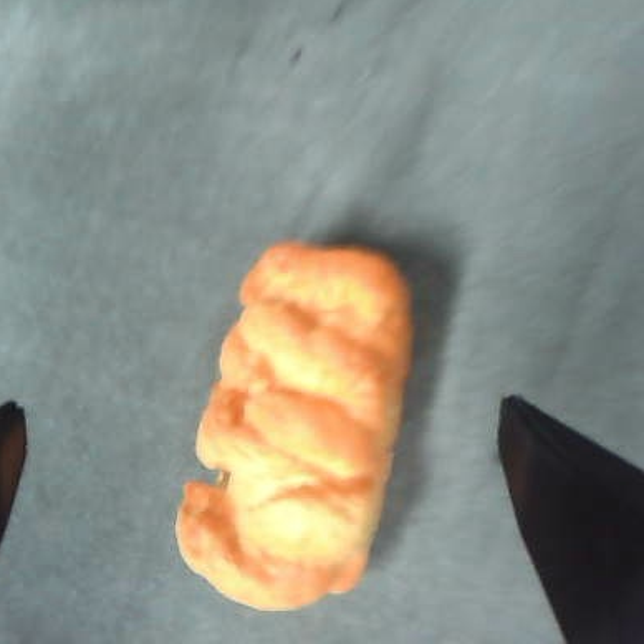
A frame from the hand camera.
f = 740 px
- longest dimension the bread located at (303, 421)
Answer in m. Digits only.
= 0.105
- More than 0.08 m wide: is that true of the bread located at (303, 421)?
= No.
